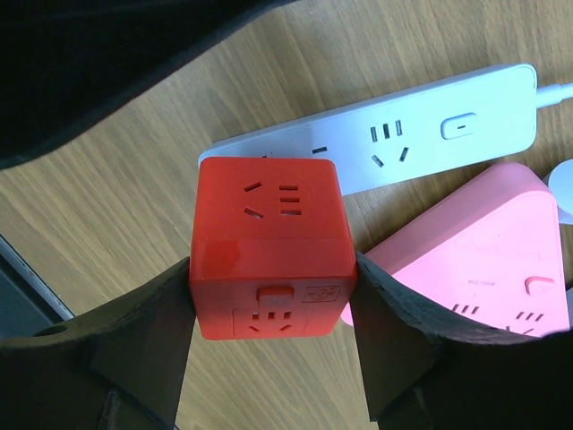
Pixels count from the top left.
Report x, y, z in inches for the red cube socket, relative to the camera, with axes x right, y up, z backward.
(-0.2, -0.8, -4.7)
